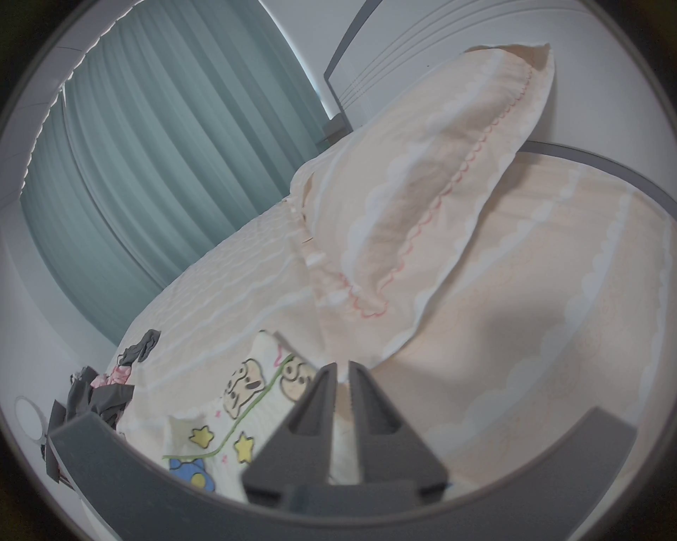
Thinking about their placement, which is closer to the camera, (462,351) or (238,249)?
(462,351)

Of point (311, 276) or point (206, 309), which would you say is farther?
point (206, 309)

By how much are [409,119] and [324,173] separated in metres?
0.100

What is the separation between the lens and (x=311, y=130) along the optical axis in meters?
1.014

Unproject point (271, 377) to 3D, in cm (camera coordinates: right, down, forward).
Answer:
(-5.0, 8.0, 12.1)

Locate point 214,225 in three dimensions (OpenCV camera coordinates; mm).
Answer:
(-828, -302, 1064)

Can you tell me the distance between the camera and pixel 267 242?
372mm

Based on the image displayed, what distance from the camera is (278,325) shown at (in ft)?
0.532

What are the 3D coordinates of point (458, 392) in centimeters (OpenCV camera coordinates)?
(6.2, 6.3, 7.3)

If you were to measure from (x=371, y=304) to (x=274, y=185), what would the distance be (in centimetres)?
120.1

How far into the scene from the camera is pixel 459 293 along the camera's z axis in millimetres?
113

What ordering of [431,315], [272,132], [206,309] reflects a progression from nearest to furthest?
[431,315] < [206,309] < [272,132]

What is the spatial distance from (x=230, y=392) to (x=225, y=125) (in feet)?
4.360

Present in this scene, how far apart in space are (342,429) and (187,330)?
1.089 ft

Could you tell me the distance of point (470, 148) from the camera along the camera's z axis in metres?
0.117

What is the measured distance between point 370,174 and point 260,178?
116.2 cm

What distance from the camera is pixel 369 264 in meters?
0.126

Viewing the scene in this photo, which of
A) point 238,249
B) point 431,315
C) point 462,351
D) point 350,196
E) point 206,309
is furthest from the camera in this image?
point 238,249

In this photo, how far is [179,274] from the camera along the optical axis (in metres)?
1.113

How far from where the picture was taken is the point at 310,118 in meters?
0.968

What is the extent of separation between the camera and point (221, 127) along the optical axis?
0.800 meters

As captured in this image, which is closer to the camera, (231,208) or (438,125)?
(438,125)

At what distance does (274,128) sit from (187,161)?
0.594m
